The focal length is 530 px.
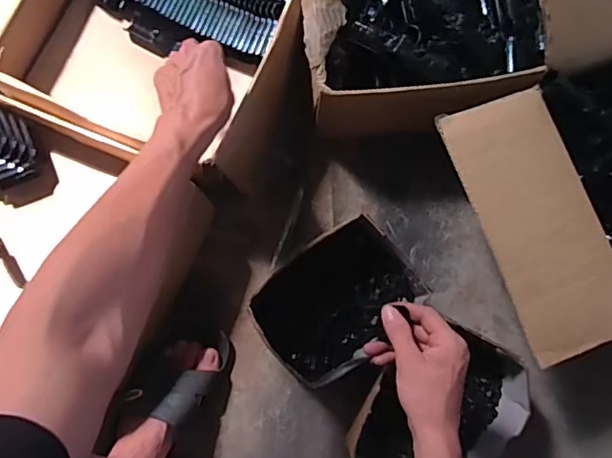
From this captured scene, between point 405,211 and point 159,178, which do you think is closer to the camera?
point 159,178

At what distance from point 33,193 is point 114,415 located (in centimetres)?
29.0

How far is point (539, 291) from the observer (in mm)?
586

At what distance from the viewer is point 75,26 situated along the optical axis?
0.69 meters

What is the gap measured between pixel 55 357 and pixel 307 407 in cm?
45.3

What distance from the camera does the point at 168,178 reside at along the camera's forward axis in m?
0.43

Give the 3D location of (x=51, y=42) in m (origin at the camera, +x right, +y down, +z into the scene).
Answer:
(-0.327, -0.240, 0.681)

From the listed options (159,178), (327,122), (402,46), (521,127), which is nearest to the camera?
(159,178)

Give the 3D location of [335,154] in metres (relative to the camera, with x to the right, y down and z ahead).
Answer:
(0.041, -0.105, 0.747)

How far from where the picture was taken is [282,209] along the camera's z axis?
2.392ft

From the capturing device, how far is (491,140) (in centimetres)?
60.2

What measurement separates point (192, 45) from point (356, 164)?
0.30 metres

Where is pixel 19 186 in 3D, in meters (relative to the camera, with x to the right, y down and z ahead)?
(-0.350, -0.051, 0.647)

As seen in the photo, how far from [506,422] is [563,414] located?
13.8 cm

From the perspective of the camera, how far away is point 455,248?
0.74m

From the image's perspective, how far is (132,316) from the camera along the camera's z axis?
0.36 metres

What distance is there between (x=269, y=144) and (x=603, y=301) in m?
0.45

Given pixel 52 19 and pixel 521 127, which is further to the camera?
pixel 52 19

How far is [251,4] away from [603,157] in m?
0.47

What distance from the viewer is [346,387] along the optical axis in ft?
2.28

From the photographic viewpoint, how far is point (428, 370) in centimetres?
48.9

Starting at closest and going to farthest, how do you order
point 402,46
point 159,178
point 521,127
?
1. point 159,178
2. point 521,127
3. point 402,46
